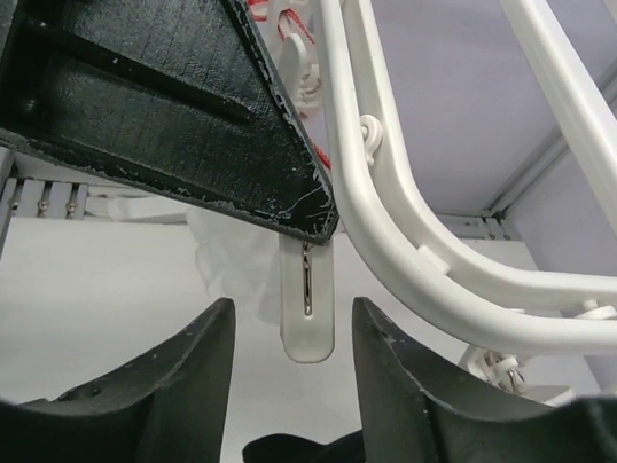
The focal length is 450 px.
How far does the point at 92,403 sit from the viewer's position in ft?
0.213

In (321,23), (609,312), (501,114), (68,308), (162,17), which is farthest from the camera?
(501,114)

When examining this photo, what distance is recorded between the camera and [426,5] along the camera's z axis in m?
0.482

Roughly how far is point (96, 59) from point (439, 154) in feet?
2.034

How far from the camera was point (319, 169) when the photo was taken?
11.4 cm

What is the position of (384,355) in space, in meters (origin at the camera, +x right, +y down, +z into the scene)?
(0.016, 0.026, 0.094)

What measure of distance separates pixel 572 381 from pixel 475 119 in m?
0.368

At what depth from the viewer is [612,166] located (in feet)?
0.472

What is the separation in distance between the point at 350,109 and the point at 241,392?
0.378 m

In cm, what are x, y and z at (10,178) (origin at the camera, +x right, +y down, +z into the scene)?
(-35.6, -6.4, 53.2)

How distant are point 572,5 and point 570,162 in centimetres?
22.9

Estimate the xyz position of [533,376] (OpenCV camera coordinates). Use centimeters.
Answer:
(28.4, 18.3, 55.7)

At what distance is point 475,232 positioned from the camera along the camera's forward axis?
72.6cm

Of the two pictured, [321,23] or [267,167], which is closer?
[267,167]

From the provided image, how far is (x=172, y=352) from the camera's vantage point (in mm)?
94

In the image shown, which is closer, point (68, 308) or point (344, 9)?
point (344, 9)

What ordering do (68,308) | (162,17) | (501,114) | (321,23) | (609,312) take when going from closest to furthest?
1. (162,17)
2. (609,312)
3. (321,23)
4. (68,308)
5. (501,114)

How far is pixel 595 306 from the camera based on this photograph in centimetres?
11.6

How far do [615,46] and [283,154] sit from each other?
0.624 metres

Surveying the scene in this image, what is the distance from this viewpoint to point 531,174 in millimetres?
706

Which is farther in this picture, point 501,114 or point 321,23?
point 501,114

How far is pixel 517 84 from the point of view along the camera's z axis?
58.4 cm

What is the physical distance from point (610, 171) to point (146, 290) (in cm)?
43.2
